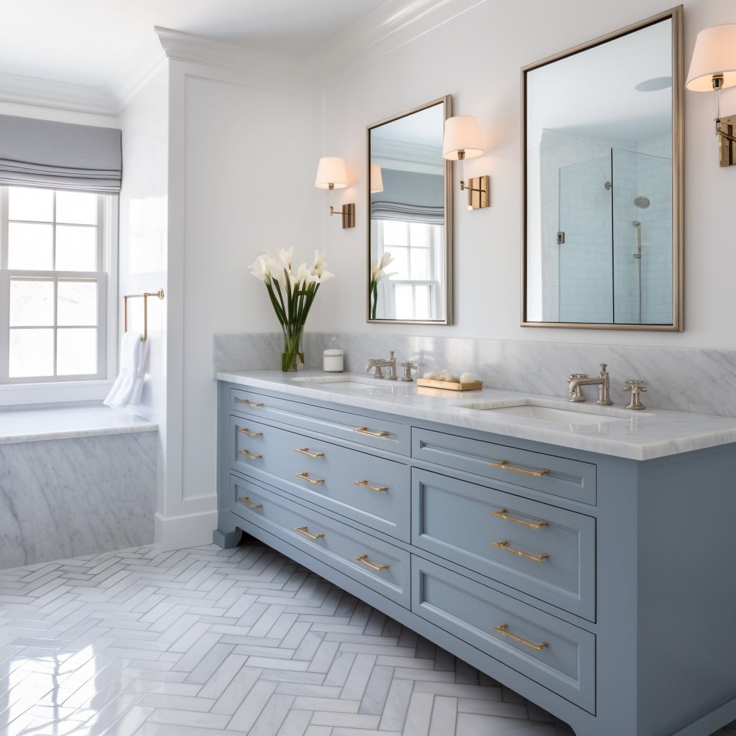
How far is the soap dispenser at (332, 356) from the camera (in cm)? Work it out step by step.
Edges: (333, 337), (333, 372)
Real size ≈ 18.8 cm
Apparent size = 372 - 337 = 35 px
Focal length ≈ 700 px
Depth = focal length · real size / apparent size = 700 · 18.8 / 35 = 376.0 cm
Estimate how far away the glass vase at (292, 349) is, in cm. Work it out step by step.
Edges: (293, 330), (293, 371)
Real size ≈ 21.8 cm
Apparent size = 371 - 330 = 41 px
Depth = focal length · real size / apparent size = 700 · 21.8 / 41 = 372.2 cm
